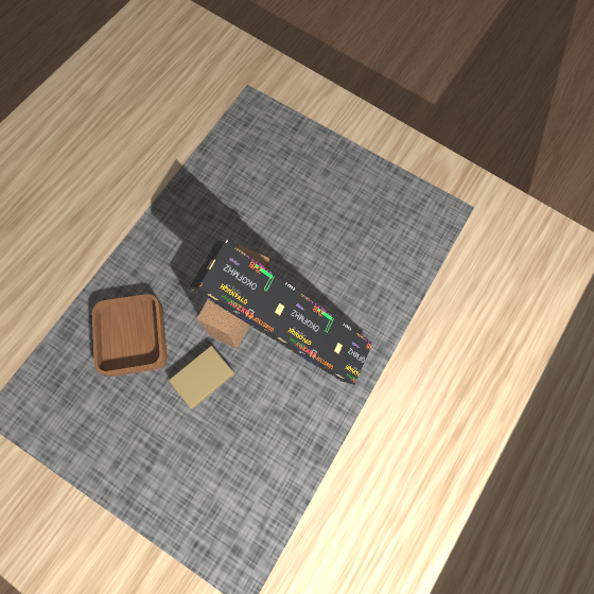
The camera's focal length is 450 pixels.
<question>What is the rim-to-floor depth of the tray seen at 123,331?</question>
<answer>1.9 centimeters</answer>
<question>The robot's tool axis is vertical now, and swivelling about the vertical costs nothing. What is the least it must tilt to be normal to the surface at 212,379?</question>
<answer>1 degree</answer>
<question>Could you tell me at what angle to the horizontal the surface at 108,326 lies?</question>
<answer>0 degrees</answer>
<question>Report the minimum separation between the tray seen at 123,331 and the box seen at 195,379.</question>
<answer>2.3 centimeters</answer>
